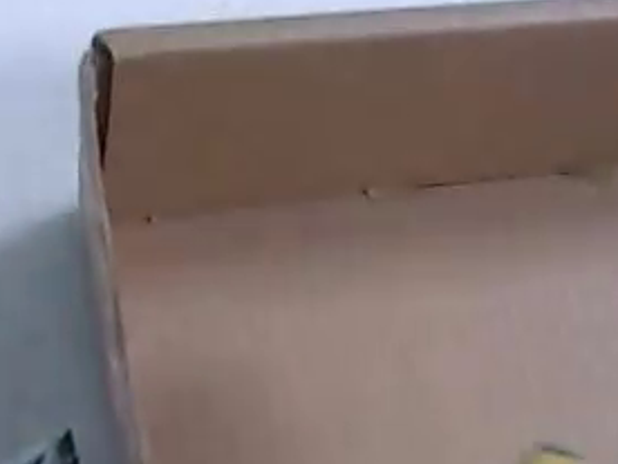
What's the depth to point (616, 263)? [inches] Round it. 8
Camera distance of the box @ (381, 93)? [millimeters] 160
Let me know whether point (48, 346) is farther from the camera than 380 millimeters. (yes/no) No
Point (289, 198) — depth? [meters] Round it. 0.18
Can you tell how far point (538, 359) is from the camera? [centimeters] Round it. 19
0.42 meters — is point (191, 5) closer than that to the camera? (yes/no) Yes
